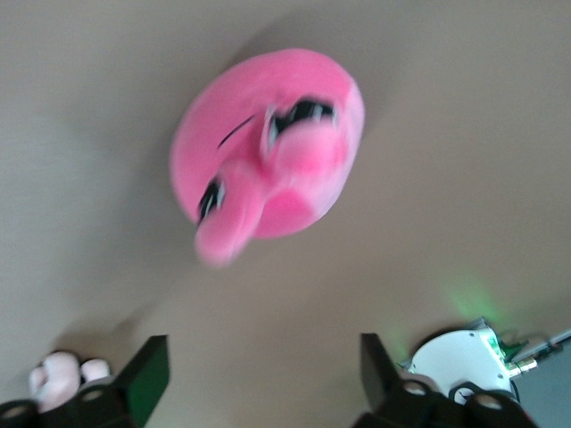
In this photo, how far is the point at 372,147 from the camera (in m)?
0.406

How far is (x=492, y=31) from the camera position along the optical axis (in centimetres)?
34.8

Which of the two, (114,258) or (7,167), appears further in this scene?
(114,258)

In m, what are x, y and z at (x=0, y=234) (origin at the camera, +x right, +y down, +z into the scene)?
(-0.341, 0.022, 0.406)

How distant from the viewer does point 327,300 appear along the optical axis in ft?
1.802

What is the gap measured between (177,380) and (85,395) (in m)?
0.585

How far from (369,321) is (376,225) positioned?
209 millimetres

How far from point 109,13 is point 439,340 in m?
0.681

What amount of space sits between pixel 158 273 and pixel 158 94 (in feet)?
0.801

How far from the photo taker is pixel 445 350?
619 millimetres

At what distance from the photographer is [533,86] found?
387mm

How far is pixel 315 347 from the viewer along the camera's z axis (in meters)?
0.616

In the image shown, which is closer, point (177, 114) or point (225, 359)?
point (177, 114)

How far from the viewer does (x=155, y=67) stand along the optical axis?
32.7 cm

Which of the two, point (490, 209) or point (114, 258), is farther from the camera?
point (490, 209)

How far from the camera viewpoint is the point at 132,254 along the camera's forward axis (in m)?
0.448

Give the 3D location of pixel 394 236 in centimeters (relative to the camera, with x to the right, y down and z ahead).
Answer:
(15.2, 3.0, 49.0)

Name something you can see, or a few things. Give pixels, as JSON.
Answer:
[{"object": "pink toy", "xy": [268, 148]}]
